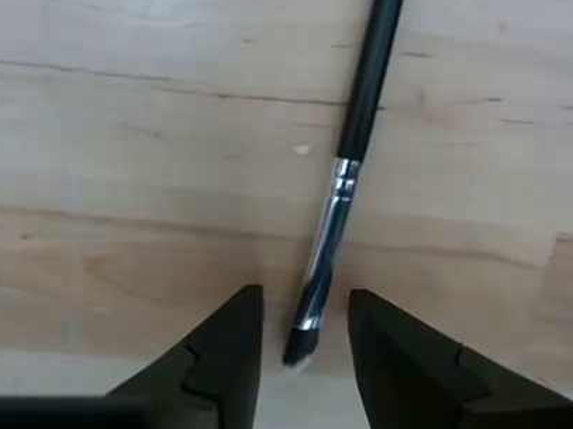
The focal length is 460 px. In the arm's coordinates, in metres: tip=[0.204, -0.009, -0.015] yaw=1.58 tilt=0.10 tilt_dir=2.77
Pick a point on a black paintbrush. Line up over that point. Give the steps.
Black paintbrush: pixel (355, 127)
Spot straight below the gripper: (307, 305)
Offset right in the picture: about 0.008 m
Offset up in the picture: about 0.042 m
Picture right, in the arm's axes = (cos(yaw), sin(yaw)) = (cos(1.58), sin(1.58)) = (-0.009, 1.000)
Picture up, in the arm's axes = (-sin(yaw), cos(yaw)) = (-1.000, -0.009)
Move = offset right * picture right + offset up * picture up = 0.008 * (-0.009, 1.000) + 0.042 * (-1.000, -0.009) = (-0.042, 0.008) m
Goal = tip + move = (0.204, -0.009) + (-0.042, 0.008) = (0.162, -0.001) m
Length of the move = sqrt((-0.042)^2 + 0.008^2) = 0.043 m
Lined up to begin with (within 0.02 m)? 0.043 >= 0.02, so no
